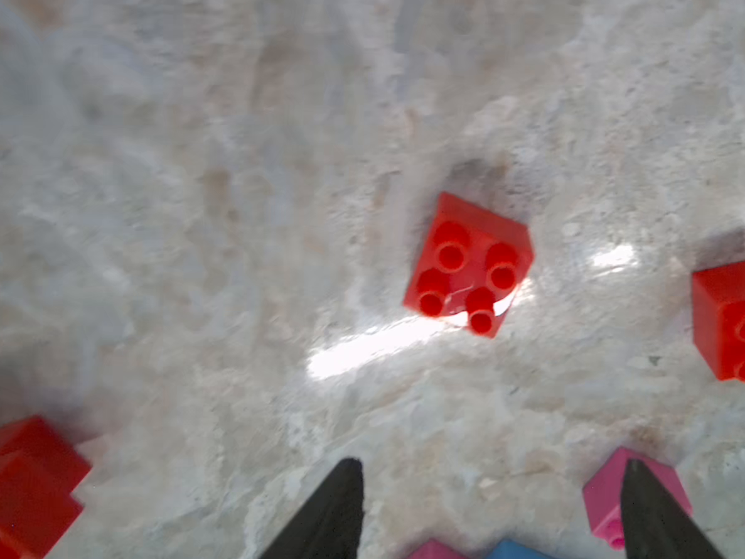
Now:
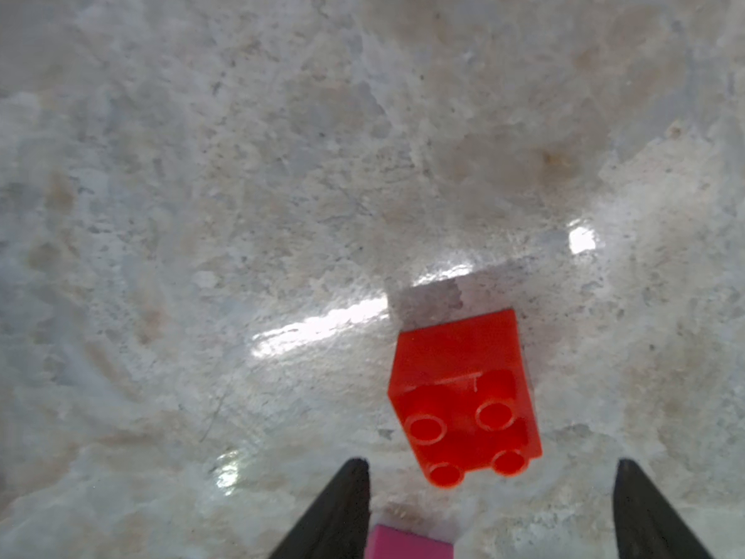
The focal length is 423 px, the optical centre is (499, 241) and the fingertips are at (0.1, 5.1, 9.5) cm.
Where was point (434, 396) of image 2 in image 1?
out of view
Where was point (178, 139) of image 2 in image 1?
[592, 126]
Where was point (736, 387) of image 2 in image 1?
out of view
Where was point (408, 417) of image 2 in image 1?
[739, 321]
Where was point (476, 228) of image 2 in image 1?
out of view
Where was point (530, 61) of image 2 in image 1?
out of view
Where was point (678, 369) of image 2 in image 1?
out of view
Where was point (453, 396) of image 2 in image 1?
out of view
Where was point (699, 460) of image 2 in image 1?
out of view
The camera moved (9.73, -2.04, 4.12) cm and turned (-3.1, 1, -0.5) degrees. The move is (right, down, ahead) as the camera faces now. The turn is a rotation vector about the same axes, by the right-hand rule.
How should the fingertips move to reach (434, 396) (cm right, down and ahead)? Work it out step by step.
Match in image 1: out of view, so can't triangulate
Depth ~ 9.9 cm
Right of the camera ~ -1.5 cm
Down from the camera ~ 3.4 cm
From the fingertips = (right, down, depth) - fingertips = (-1.5, 3.4, 9.9) - (0.1, 5.1, 9.5) = (-1.6, -1.7, 0.4) cm
If I closed now, would that point be between the fingertips? maybe
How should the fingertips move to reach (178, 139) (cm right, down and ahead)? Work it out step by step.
Match in image 1: (592, 126)
Lens distortion: small
Corrected for the turn = (592, 126) rotated by (3.1, -1, 0.5) degrees = (587, 102)
Parallax in x = 587 - 178 = 409 px
Pixels from centre = 587 - 499 = 88 px
Depth = (focal length * move right - pixels from centre * move ahead) / parallax = (423 * 9.73 - 88 * 4.12) / 409 = (4115.79 - 362.56) / 409 = 3753.23 / 409 = 9.2 cm
Right of the camera = (x - centre x) * depth / focal length = (178 - 499) * 9.2 / 423 = -7.0 cm
Down from the camera = (y - centre y) * depth / focal length = (139 - 241) * 9.2 / 423 = -2.2 cm
From the fingertips = (right, down, depth) - fingertips = (-7.0, -2.2, 9.2) - (0.1, 5.1, 9.5) = (-7.1, -7.3, -0.3) cm
If I closed now, would that point be between the fingertips? no
